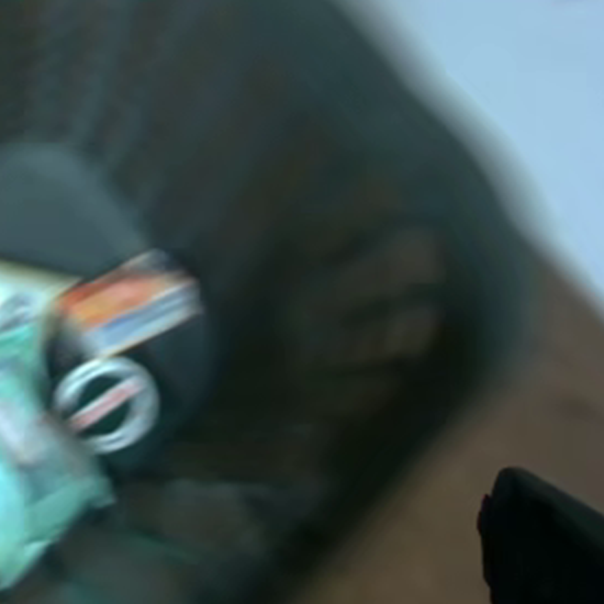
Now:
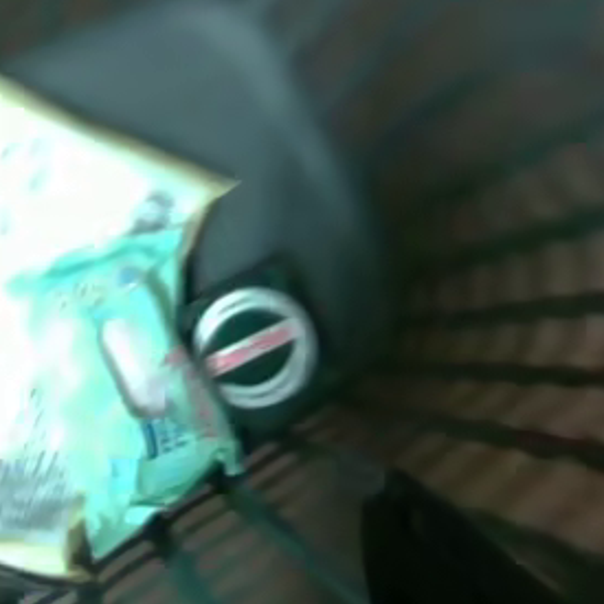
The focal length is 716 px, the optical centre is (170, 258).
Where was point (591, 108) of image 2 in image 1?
[288, 197]
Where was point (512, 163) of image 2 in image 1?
[258, 237]
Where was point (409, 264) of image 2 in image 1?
[219, 320]
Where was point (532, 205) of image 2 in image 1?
[276, 264]
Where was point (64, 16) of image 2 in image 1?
out of view
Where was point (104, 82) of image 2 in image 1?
out of view
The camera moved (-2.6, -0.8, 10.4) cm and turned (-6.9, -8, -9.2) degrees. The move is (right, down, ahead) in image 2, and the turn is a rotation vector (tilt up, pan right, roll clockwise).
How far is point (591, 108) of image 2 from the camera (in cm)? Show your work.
Match in image 1: (288, 197)
Lens distortion: small
With the camera's turn undone = (288, 197) rotated by (6.9, 8, 9.2) degrees = (412, 135)
Disparity in x = 412 - 591 = -179 px
Pixels from centre = 412 - 170 = 242 px
Depth = (focal length · move right - pixels from centre · move ahead) / disparity = (716 · (-2.6) - 242 · 10.4) / (-179) = (-1861.6 - 2516.8) / (-179) = -4378.4 / (-179) = 24.5 cm
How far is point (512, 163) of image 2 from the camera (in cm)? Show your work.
Match in image 1: (258, 237)
Lens distortion: small
With the camera's turn undone = (258, 237) rotated by (6.9, 8, 9.2) degrees = (372, 172)
Disparity in x = 372 - 512 = -140 px
Pixels from centre = 372 - 170 = 202 px
Depth = (focal length · move right - pixels from centre · move ahead) / disparity = (716 · (-2.6) - 202 · 10.4) / (-140) = (-1861.6 - 2100.8) / (-140) = -3962.4 / (-140) = 28.3 cm
